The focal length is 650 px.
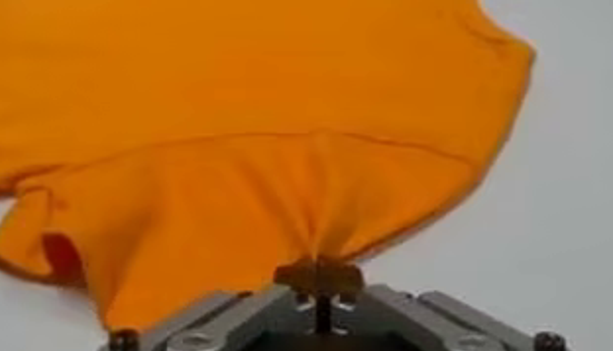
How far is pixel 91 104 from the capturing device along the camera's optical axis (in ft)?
1.058

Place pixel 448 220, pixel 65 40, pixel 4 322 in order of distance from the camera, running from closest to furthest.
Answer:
pixel 4 322 → pixel 448 220 → pixel 65 40

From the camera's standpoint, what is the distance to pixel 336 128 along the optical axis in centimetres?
30.4

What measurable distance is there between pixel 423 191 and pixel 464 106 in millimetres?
69

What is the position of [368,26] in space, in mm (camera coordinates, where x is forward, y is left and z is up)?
(390, -38, 92)

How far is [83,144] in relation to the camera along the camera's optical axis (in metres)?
0.296

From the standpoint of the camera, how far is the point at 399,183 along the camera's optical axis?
10.68 inches

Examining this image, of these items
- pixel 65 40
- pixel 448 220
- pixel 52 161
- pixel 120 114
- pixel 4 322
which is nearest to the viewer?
pixel 4 322

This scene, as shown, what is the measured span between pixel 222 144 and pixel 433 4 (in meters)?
0.194

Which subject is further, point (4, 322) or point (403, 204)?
point (403, 204)

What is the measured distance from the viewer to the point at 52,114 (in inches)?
12.43

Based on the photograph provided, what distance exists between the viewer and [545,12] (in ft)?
1.329

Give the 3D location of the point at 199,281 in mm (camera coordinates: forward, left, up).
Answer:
(230, 38, -37)

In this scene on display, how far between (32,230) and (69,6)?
0.223 metres

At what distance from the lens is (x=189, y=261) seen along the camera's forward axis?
0.775ft

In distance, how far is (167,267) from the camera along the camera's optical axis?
23.5 cm

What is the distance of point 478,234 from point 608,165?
7.8 cm

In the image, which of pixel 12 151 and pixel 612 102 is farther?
pixel 612 102

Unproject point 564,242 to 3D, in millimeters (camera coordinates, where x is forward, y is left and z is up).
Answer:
(248, -97, -25)

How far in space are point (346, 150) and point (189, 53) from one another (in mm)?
129

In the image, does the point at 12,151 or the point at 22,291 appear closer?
the point at 22,291

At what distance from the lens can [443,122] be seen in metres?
0.306

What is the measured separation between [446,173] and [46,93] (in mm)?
208
